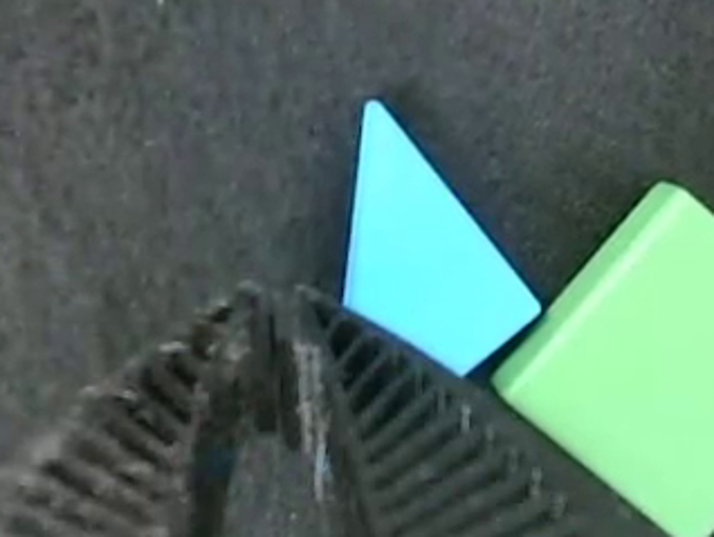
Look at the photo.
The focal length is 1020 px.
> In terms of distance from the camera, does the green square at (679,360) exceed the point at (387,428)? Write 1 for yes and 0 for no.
1
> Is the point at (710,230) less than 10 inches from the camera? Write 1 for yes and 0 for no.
1
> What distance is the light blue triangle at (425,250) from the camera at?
5.1 inches
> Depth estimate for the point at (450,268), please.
5.1 inches
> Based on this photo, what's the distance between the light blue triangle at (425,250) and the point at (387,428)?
1.2 inches
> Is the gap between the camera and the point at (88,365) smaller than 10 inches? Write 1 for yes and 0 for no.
1
